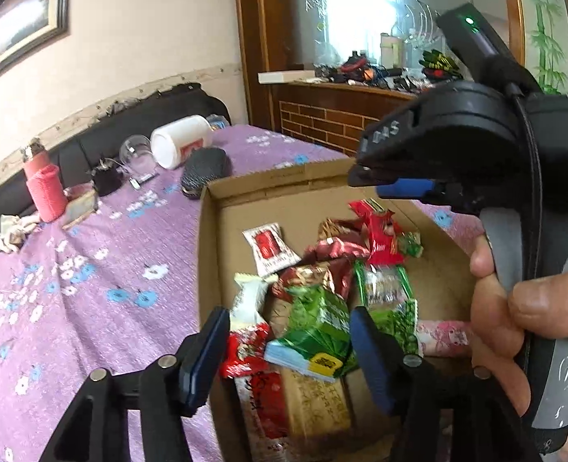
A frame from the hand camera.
> Estimate depth: the black case at (205,167). [cm] Leave out the unit.
35.3
> i need the depth for the blurred red packet at (377,232)
[cm] Leave out the unit.
20.0
> Going by depth from the camera, is the green packet at (316,334) the nearer one relative to the spot at pixel (359,276)?
yes
> Now determine: the white jar at (177,142) or the purple flowered tablecloth at (87,281), which is farther from the camera?
white jar
> Is the shallow cardboard box at (208,256) less than 12 centimeters from the camera?
no
